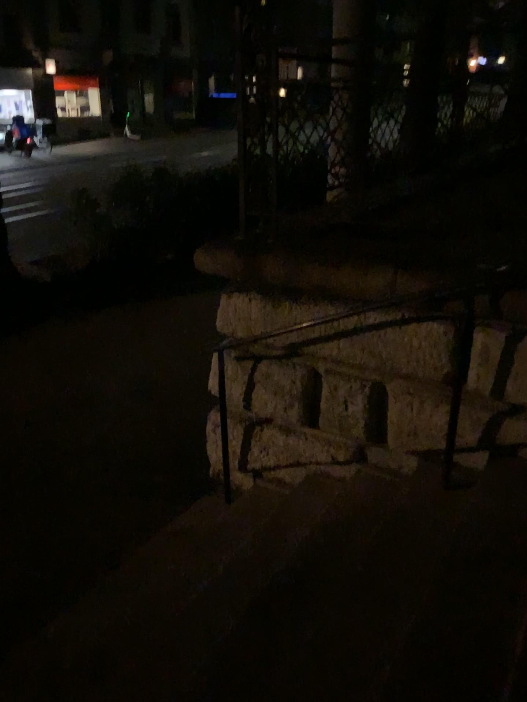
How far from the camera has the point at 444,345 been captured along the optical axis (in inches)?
111

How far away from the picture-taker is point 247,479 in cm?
376

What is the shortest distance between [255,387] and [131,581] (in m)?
1.25

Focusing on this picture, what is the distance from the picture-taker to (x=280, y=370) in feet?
11.1

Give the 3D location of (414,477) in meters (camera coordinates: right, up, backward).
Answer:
(0.79, -0.69, -3.02)

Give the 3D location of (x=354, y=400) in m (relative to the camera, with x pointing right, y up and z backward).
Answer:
(0.50, -0.31, -3.18)

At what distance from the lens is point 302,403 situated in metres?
3.37

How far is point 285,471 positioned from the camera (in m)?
3.56

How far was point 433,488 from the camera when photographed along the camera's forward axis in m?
2.88

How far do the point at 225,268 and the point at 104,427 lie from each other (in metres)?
1.88

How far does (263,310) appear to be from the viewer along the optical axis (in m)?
3.32

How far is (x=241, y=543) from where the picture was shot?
2977 millimetres

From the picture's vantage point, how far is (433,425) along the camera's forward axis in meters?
2.99

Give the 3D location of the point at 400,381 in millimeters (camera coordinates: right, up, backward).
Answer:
(713, -195, -3004)
